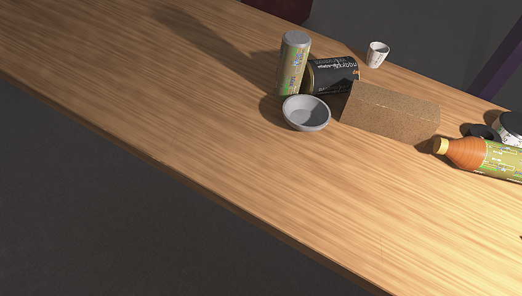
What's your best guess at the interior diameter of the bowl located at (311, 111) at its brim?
8.4 centimeters
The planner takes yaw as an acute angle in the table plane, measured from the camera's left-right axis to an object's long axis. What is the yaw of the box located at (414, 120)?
19°
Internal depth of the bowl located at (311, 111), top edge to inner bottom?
2.3 centimeters
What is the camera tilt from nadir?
41°
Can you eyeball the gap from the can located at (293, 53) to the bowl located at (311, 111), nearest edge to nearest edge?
1.0 centimeters
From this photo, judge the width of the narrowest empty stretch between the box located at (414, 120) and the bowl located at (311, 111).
2.5 centimeters
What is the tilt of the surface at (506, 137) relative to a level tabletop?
90°
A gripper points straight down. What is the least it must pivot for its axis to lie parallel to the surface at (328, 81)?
27°
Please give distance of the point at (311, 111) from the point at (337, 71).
9.2 centimeters
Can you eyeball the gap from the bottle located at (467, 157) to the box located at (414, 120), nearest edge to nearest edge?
1.1 centimeters
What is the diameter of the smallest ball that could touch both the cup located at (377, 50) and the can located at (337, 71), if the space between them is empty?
9.0 centimeters
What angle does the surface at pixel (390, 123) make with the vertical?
0°
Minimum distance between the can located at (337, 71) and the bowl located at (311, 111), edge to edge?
0.5 centimeters
